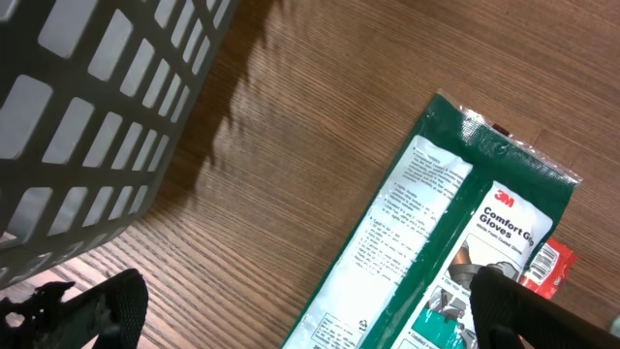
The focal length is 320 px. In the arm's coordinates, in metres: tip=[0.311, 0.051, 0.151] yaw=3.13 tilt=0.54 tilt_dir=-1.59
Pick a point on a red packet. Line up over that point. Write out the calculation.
Red packet: at (554, 261)
Where the gripper would land: (309, 234)
Error right in the picture ≈ 0.198 m
Error up in the picture ≈ -0.021 m
Picture right, in the arm's axes = (cos(yaw), sin(yaw)) = (cos(3.13), sin(3.13)) = (-1.000, 0.012)
Picture up, in the arm's axes = (-sin(yaw), cos(yaw)) = (-0.012, -1.000)
Move = error right * picture right + error up * picture up = 0.198 * (-1.000, 0.012) + (-0.021) * (-0.012, -1.000) = (-0.198, 0.023) m
Goal = tip + move = (0.311, 0.051) + (-0.198, 0.023) = (0.113, 0.074) m
Distance to move = sqrt((-0.198)^2 + 0.023^2) = 0.199 m
Lined up before the move (within 0.02 m)? 0.199 >= 0.02, so no
